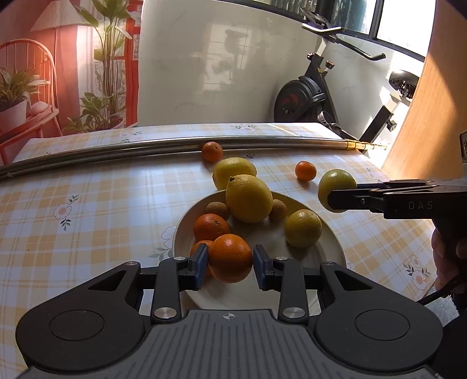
A gripper closing on the smaller yellow fruit at [303, 226] needs an opening of about 4.7 cm.
The segment joining the exercise bike at [303, 100] and the smaller yellow fruit at [303, 226] has a length of 123.4 cm.
The photo places the long metal rod at [96, 154] at a depth of 32.7 cm.
